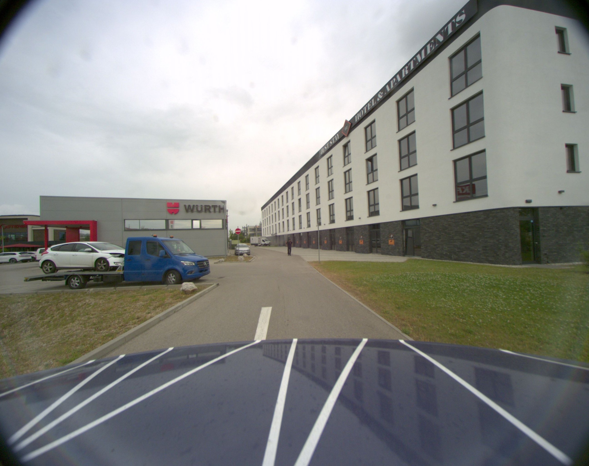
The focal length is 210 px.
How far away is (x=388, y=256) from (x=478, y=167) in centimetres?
863

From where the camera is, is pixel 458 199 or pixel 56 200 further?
pixel 56 200

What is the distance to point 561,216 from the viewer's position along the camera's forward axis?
34.7 ft

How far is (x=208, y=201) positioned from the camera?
23814 millimetres

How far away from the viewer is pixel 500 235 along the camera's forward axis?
10.5 metres

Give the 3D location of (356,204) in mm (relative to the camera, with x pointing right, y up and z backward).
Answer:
(6468, 3255, -22114)

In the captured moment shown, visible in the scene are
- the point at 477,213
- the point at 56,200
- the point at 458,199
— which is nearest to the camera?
the point at 477,213

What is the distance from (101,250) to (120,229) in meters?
13.0

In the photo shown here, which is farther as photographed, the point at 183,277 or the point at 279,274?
the point at 279,274

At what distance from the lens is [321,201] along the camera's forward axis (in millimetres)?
30100

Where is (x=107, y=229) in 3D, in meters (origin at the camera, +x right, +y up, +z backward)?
(-19.03, 0.53, -20.86)

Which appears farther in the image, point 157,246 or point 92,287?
point 92,287

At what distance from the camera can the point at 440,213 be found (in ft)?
43.9

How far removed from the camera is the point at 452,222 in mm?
12638

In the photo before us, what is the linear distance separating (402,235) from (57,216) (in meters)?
31.4

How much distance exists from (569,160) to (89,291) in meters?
25.0

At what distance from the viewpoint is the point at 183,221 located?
23.1m

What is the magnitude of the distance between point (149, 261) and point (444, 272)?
13348 mm

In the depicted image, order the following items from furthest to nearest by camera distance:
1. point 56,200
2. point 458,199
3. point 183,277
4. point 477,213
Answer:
point 56,200
point 458,199
point 477,213
point 183,277

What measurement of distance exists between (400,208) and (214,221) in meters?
19.4

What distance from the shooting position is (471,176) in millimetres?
11712

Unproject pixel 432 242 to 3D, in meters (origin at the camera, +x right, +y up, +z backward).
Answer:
(9.19, -0.50, -13.88)

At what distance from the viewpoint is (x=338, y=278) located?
9397mm
